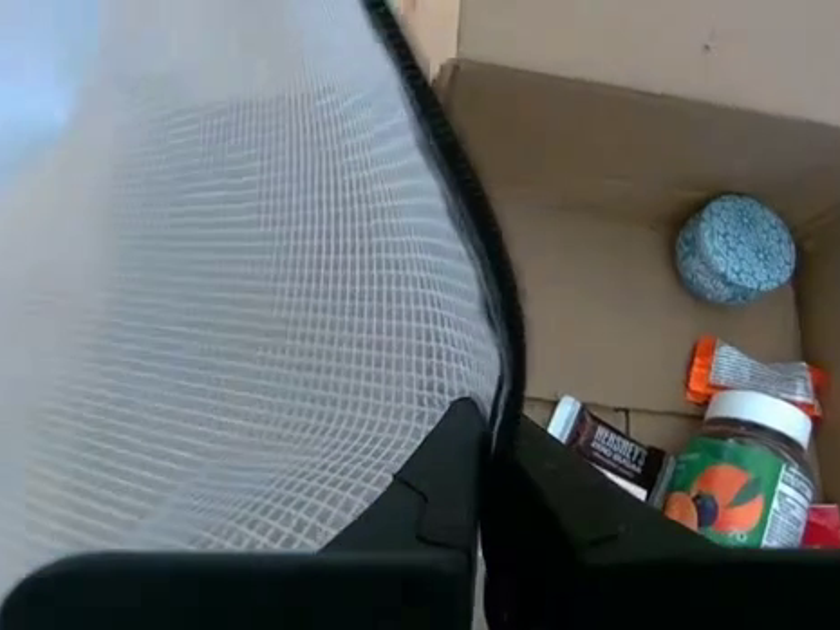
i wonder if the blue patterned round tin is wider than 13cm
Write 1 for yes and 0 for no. 0
